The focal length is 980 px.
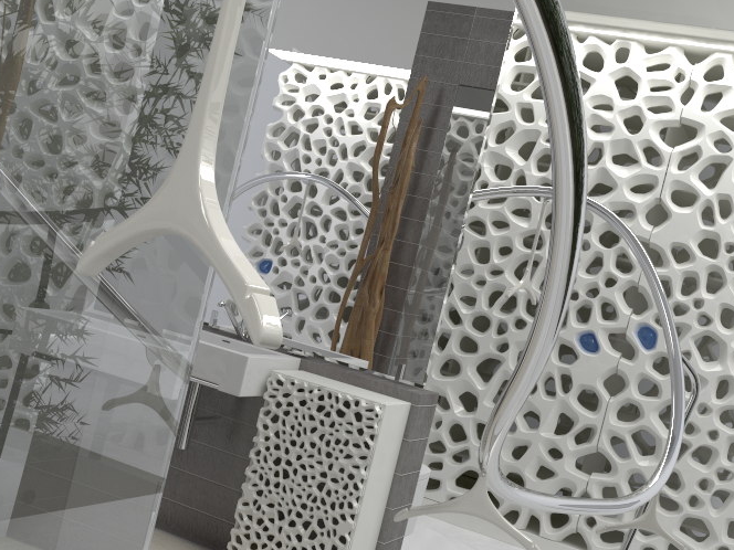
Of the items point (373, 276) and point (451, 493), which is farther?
point (451, 493)

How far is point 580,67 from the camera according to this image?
5.96m

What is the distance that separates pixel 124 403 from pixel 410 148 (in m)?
2.08

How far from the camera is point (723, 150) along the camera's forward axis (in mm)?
7718

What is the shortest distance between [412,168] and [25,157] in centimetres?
231

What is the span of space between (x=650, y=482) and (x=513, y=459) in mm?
2190

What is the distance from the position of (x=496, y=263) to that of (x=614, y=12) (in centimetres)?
161

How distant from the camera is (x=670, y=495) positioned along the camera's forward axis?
5.47m

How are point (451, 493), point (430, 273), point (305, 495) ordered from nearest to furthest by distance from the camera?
1. point (305, 495)
2. point (430, 273)
3. point (451, 493)

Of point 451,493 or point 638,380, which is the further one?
point 451,493

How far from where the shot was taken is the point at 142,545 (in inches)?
89.0

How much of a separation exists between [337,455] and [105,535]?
4.65ft

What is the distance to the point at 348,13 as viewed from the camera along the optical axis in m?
4.07

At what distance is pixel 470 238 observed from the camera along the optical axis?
6.13m

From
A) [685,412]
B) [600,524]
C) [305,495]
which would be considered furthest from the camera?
[600,524]

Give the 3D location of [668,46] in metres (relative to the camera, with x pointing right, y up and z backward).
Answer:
(1.78, 1.34, -5.76)

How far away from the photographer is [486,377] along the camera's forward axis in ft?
22.0

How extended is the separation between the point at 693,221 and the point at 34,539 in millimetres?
4510

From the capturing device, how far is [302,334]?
4.02 metres

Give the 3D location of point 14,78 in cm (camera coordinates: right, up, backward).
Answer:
(-58, 32, -166)

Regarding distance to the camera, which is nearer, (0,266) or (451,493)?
(0,266)

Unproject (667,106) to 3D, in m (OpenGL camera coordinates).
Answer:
(1.82, 1.02, -5.92)

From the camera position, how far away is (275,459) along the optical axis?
3.79 m
